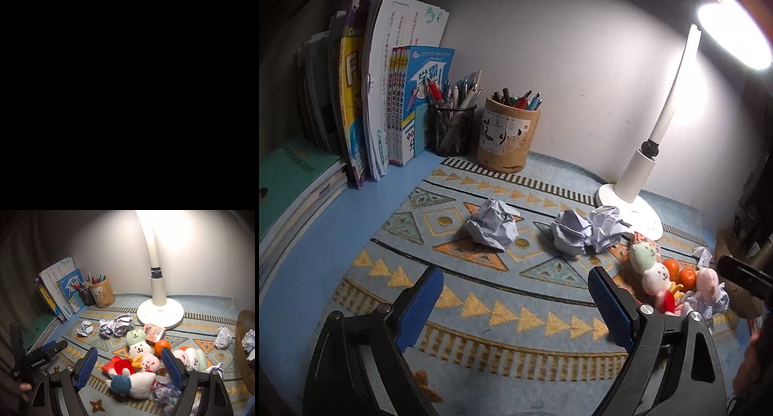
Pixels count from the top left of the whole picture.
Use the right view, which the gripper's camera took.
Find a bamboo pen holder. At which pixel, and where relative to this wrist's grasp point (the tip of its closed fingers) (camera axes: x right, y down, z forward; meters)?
[506, 136], offset (-0.012, -0.159, 0.169)

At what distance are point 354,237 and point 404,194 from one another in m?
0.101

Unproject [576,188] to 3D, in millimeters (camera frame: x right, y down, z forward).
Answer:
(120, -50, 368)

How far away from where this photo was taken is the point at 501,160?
0.330 metres

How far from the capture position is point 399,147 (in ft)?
0.915

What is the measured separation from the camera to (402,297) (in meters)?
0.075

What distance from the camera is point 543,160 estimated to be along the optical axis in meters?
0.411

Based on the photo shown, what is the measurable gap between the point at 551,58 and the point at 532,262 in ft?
1.163

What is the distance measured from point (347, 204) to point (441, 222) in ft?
0.522

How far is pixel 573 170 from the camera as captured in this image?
1.346 feet

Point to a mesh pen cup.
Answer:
(450,129)

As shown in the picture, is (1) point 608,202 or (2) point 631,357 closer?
(2) point 631,357

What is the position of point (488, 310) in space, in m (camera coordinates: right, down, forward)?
(-0.024, 0.092, 0.170)

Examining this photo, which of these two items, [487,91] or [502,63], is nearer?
[502,63]

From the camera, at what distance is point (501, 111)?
27.6 cm

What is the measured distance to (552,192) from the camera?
338 millimetres

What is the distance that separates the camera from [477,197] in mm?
285

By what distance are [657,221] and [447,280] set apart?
386 mm

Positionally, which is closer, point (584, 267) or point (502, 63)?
point (584, 267)
